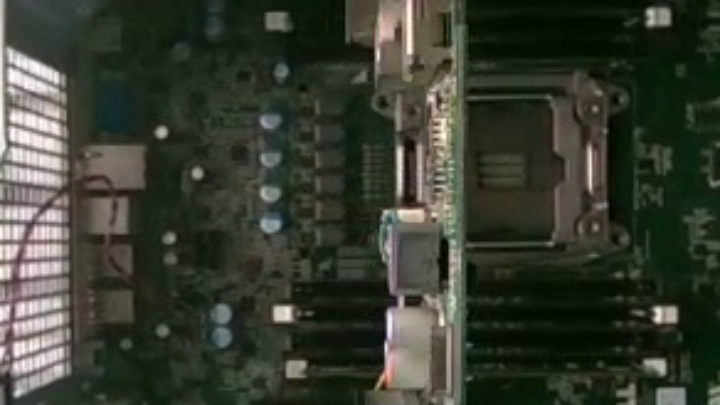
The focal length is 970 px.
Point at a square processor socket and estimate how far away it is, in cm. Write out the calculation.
Location: (538, 181)
Edges: (544, 75), (544, 250)
Size in pixels = 250 - 75 = 175 px
Real size: about 7.0 cm
Depth = focal length * real size / size in pixels = 970 * 7.0 / 175 = 38.8 cm
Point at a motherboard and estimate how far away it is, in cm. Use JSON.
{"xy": [657, 107], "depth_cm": 38.8}
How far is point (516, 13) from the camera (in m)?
0.387
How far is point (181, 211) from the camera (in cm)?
39.4
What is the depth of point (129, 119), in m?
0.391
